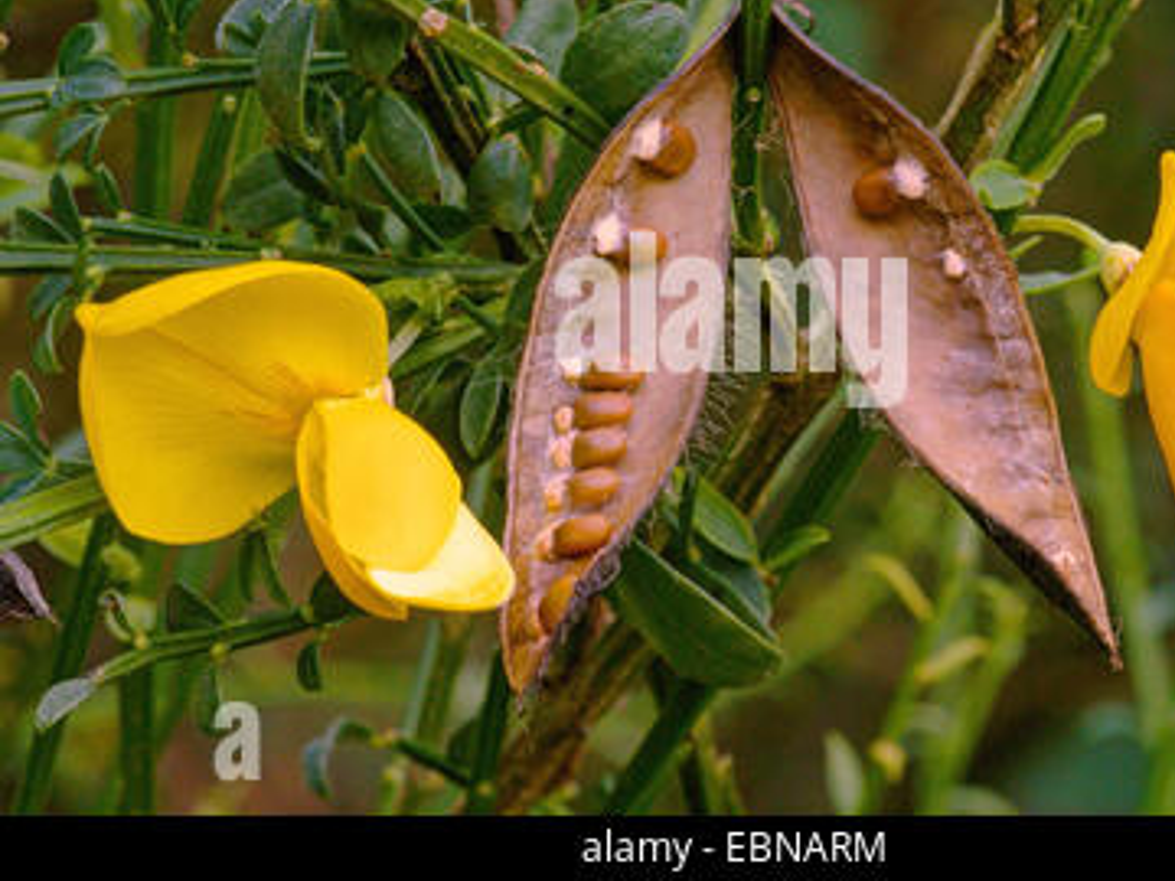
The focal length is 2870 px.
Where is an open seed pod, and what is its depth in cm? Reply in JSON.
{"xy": [611, 399], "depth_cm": 15.1}
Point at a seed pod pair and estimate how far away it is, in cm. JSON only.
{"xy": [843, 220], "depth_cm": 15.2}
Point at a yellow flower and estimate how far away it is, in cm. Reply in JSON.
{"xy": [279, 429], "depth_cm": 15.3}
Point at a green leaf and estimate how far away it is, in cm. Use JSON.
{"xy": [690, 624], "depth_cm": 16.1}
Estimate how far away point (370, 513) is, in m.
0.142
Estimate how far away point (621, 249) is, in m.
0.150
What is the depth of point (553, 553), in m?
0.148
